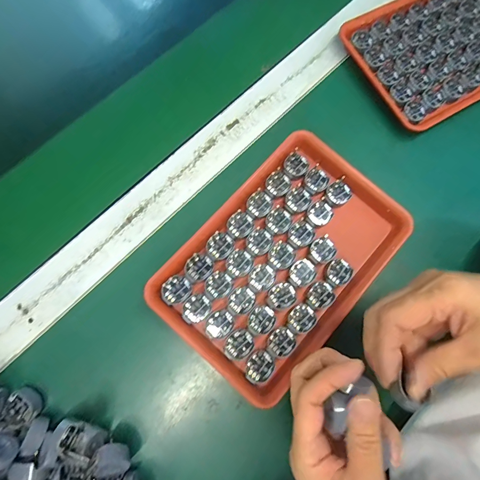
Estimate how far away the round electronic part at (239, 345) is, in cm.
31.0
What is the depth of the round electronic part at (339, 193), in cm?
35.0
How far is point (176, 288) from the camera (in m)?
0.31
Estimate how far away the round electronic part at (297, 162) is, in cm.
35.5
